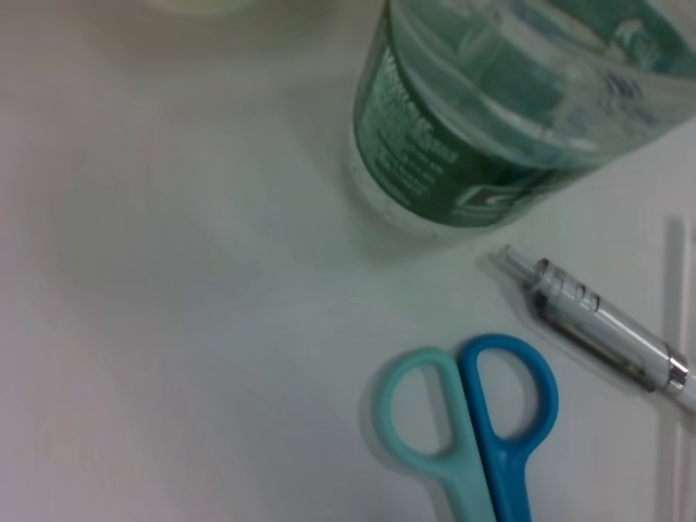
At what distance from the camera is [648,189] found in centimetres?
21.3

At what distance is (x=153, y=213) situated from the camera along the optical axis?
194mm

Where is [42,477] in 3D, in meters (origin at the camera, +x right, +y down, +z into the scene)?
(-0.080, 0.057, 0.179)

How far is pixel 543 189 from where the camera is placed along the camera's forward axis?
14.3 centimetres

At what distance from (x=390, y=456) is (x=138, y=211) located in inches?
4.00

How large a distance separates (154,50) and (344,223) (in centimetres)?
7.8

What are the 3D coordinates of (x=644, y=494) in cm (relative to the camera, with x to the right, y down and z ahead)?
(8.9, 6.8, 19.7)

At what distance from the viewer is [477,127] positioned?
0.399 ft

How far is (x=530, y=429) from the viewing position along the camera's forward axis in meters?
0.196

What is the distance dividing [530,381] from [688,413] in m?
0.050

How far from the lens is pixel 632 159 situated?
21.4cm

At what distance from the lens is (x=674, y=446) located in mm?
200

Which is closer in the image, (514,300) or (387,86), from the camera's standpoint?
(387,86)

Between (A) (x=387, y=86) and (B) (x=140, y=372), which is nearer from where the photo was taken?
(A) (x=387, y=86)

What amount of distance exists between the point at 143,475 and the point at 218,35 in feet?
0.431

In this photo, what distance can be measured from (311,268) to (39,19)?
110 millimetres

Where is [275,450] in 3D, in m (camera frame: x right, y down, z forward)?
(-0.018, 0.053, 0.187)

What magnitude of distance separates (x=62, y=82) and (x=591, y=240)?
167 millimetres

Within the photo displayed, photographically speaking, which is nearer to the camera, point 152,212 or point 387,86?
point 387,86

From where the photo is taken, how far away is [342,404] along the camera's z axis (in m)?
0.191

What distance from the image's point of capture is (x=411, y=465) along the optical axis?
0.617ft
